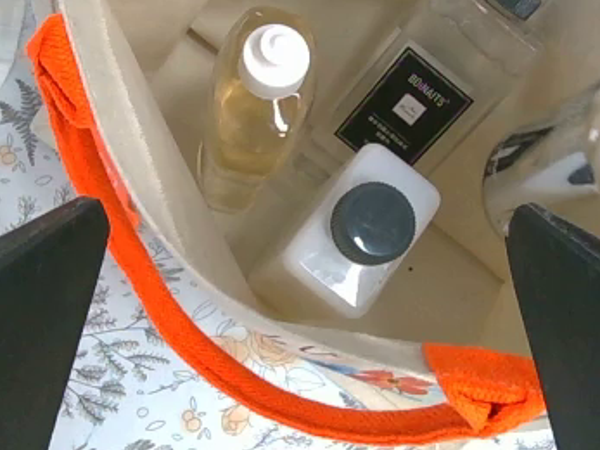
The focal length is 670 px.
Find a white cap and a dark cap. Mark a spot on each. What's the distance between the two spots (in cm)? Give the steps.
White cap: at (274, 64), depth ≈ 29.3 cm
Dark cap: at (374, 215), depth ≈ 28.5 cm
Difference across the image ≈ 7.8 cm
Depth difference = 29.3 - 28.5 = 0.8 cm
Straight-line distance = √(difference across the image² + depth difference²) = √(7.8² + 0.8²) = 7.8 cm
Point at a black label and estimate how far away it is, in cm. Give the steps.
Pixel: (412, 106)
Edges: (372, 90), (433, 141)
Size in pixels = √((433 - 372)² + (141 - 90)²) = 80 px
True size ≈ 4.8 cm
Depth = focal length × true size / size in pixels = 670 × 4.8 / 80 = 40.2 cm
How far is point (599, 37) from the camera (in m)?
0.356
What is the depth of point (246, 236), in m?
0.433
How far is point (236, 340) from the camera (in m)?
0.434
